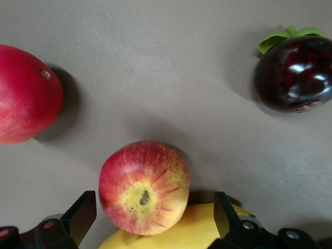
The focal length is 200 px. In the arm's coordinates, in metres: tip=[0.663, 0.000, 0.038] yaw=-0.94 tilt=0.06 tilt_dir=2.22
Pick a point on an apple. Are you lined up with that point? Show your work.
Apple: at (143, 187)
Where the gripper would land: (155, 202)
Gap right in the picture ~ -0.005 m
Gap up in the picture ~ 0.021 m
Picture right, in the arm's axes = (cos(yaw), sin(yaw)) = (cos(-0.94), sin(-0.94)) = (0.590, -0.808)
Picture up, in the arm's axes = (-sin(yaw), cos(yaw)) = (0.808, 0.590)
Move = gap right * picture right + gap up * picture up = -0.005 * (0.590, -0.808) + 0.021 * (0.808, 0.590) = (0.014, 0.016) m
Target = tip + move = (0.663, 0.000) + (0.014, 0.016) = (0.677, 0.016) m
Distance to move = sqrt(0.014**2 + 0.016**2) = 0.021 m
Lined up (within 0.02 m)? 0.021 >= 0.02, so no
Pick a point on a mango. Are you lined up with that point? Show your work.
Mango: at (26, 93)
Where the gripper would land: (155, 202)
Gap right in the picture ~ -0.091 m
Gap up in the picture ~ 0.090 m
Picture right, in the arm's axes = (cos(yaw), sin(yaw)) = (cos(-0.94), sin(-0.94)) = (0.590, -0.808)
Picture up, in the arm's axes = (-sin(yaw), cos(yaw)) = (0.808, 0.590)
Move = gap right * picture right + gap up * picture up = -0.091 * (0.590, -0.808) + 0.090 * (0.808, 0.590) = (0.019, 0.127) m
Target = tip + move = (0.663, 0.000) + (0.019, 0.127) = (0.682, 0.127) m
Distance to move = sqrt(0.019**2 + 0.127**2) = 0.128 m
Lined up (within 0.02 m)? 0.128 >= 0.02, so no
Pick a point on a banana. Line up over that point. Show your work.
Banana: at (186, 233)
Where the gripper would land: (155, 202)
Gap right in the picture ~ 0.026 m
Gap up in the picture ~ -0.031 m
Picture right, in the arm's axes = (cos(yaw), sin(yaw)) = (cos(-0.94), sin(-0.94)) = (0.590, -0.808)
Picture up, in the arm's axes = (-sin(yaw), cos(yaw)) = (0.808, 0.590)
Move = gap right * picture right + gap up * picture up = 0.026 * (0.590, -0.808) + (-0.031) * (0.808, 0.590) = (-0.010, -0.039) m
Target = tip + move = (0.663, 0.000) + (-0.010, -0.039) = (0.653, -0.039) m
Distance to move = sqrt((-0.010)**2 + (-0.039)**2) = 0.040 m
Lined up before moving (within 0.02 m)? 0.040 >= 0.02, so no
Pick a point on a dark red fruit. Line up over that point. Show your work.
Dark red fruit: at (295, 72)
Where the gripper would land: (155, 202)
Gap right in the picture ~ 0.102 m
Gap up in the picture ~ 0.099 m
Picture right, in the arm's axes = (cos(yaw), sin(yaw)) = (cos(-0.94), sin(-0.94)) = (0.590, -0.808)
Picture up, in the arm's axes = (-sin(yaw), cos(yaw)) = (0.808, 0.590)
Move = gap right * picture right + gap up * picture up = 0.102 * (0.590, -0.808) + 0.099 * (0.808, 0.590) = (0.140, -0.024) m
Target = tip + move = (0.663, 0.000) + (0.140, -0.024) = (0.803, -0.024) m
Distance to move = sqrt(0.140**2 + (-0.024)**2) = 0.142 m
Lined up before moving (within 0.02 m)? 0.142 >= 0.02, so no
